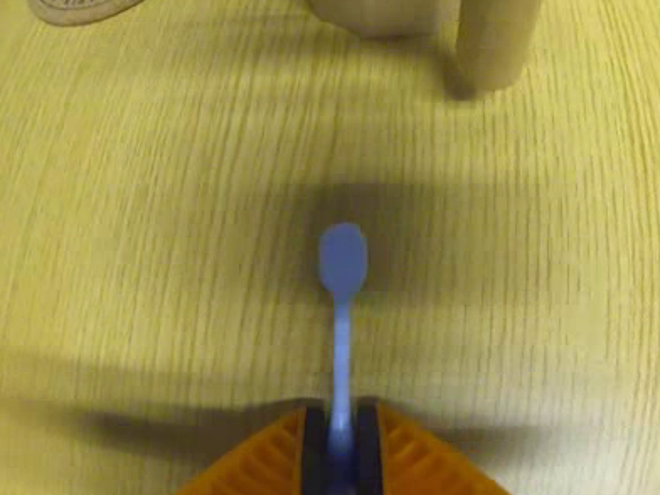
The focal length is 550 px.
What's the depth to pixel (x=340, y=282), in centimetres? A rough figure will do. Its depth is about 15 centimetres.
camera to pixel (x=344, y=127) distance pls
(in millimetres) Roughly 173 millimetres.
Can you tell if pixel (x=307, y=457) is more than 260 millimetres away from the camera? no
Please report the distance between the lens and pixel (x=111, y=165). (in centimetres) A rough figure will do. 18 centimetres or so.
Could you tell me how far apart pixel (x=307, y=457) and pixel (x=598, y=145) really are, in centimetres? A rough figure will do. Around 14 centimetres.
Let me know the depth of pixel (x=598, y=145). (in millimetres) It's about 161 millimetres away.
